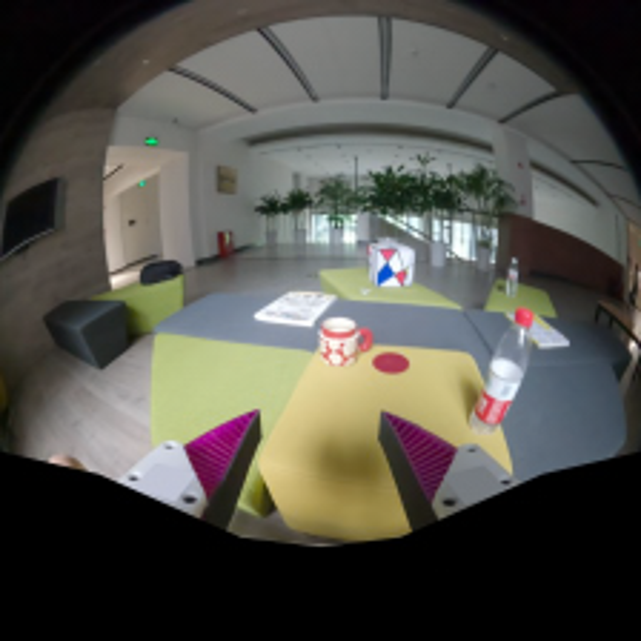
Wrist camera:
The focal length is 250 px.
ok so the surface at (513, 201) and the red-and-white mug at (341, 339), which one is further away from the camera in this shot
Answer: the surface at (513, 201)
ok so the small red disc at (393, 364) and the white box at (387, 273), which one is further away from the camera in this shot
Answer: the white box
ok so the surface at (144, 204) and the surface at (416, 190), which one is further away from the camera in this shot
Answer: the surface at (144, 204)
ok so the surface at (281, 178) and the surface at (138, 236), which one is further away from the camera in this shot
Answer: the surface at (281, 178)
